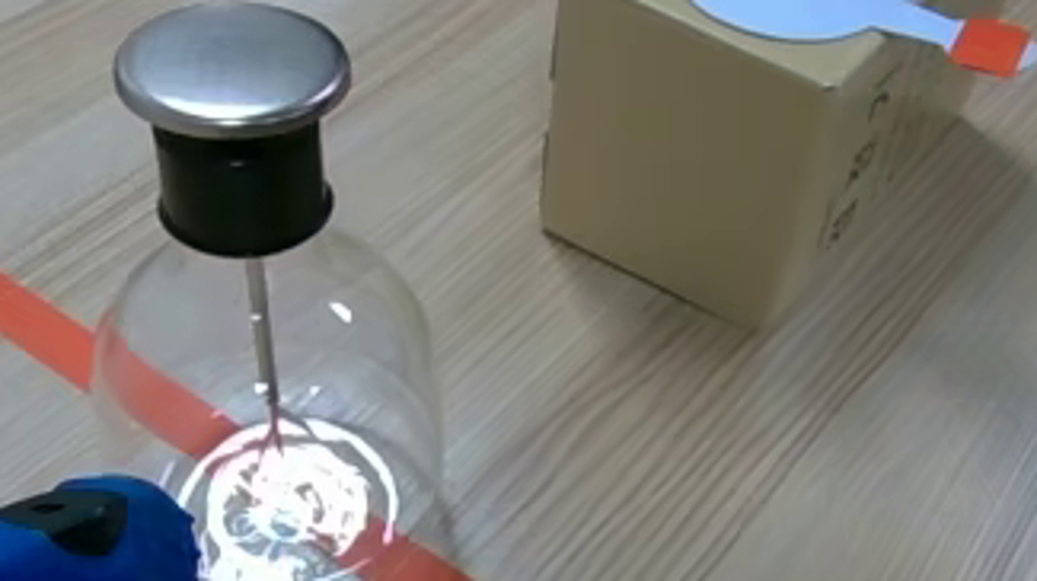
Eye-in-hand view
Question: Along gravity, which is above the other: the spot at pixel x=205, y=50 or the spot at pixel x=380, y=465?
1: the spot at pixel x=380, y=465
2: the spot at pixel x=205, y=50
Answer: 2

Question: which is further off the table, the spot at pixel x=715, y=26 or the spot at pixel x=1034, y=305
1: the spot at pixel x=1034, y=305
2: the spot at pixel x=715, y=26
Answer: 2

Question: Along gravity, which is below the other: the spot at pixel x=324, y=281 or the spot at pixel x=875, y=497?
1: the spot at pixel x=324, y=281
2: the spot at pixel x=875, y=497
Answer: 2

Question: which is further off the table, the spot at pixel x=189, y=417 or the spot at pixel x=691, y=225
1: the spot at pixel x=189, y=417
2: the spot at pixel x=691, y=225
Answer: 1

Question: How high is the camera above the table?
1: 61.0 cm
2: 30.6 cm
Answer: 2

